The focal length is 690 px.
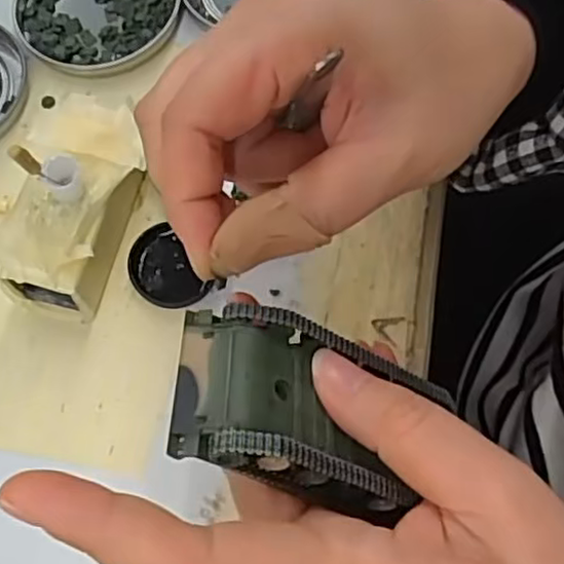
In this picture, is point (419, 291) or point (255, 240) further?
point (419, 291)

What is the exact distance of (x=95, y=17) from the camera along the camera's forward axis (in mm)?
325

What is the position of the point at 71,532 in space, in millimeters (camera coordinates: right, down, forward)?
(-44, 52, 146)

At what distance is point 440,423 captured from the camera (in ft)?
0.596

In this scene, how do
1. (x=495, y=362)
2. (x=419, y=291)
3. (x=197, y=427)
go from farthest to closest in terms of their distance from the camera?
(x=495, y=362), (x=419, y=291), (x=197, y=427)

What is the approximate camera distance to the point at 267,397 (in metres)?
0.181

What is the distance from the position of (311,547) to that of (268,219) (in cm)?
8.0

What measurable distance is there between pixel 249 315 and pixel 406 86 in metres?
0.075

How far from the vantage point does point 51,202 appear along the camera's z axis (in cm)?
25.3

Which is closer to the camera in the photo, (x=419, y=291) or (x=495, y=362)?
(x=419, y=291)

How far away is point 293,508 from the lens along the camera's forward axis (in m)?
0.183

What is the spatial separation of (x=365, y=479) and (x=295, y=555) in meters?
0.033

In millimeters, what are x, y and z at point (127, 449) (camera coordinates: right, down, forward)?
(-57, 62, 256)

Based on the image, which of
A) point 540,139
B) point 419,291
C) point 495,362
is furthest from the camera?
point 495,362

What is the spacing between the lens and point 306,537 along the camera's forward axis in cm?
16.2

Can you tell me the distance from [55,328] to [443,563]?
17.3 centimetres

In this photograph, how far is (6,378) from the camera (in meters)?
0.267

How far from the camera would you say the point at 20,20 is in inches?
12.78

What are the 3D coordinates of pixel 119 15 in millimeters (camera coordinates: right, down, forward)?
(-79, -129, 323)

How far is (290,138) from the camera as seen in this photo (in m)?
0.209

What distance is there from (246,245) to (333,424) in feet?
0.178

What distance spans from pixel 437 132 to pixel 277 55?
52 millimetres

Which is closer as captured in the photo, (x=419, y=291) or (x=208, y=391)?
(x=208, y=391)
